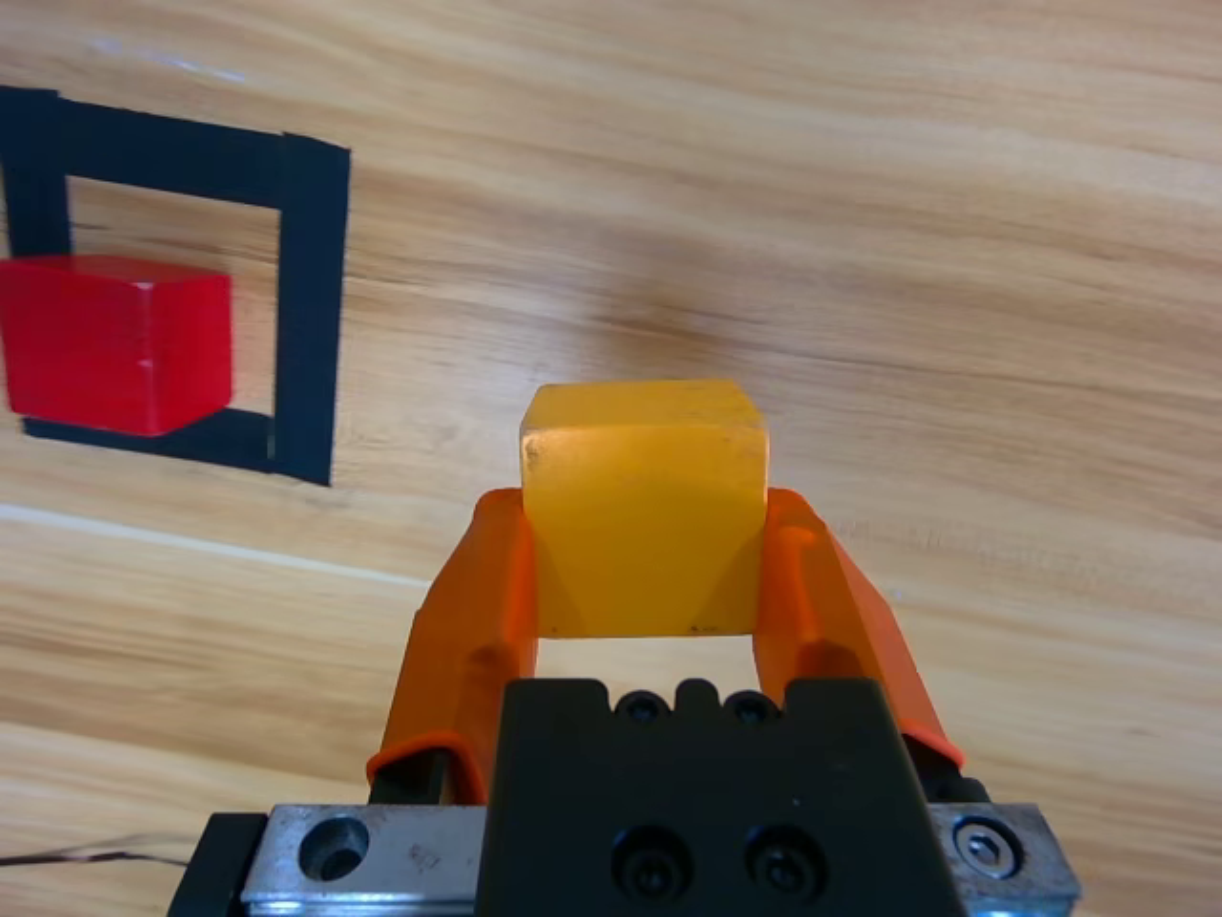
Is the breadth of the yellow cube near 642,472 smaller than 2 cm? Answer yes or no. -> no
Give me the range from the camera to the red cube near 117,342. -> approx. 18.7 cm
At what distance from the camera does the yellow cube near 642,472 appear? -> approx. 12.4 cm
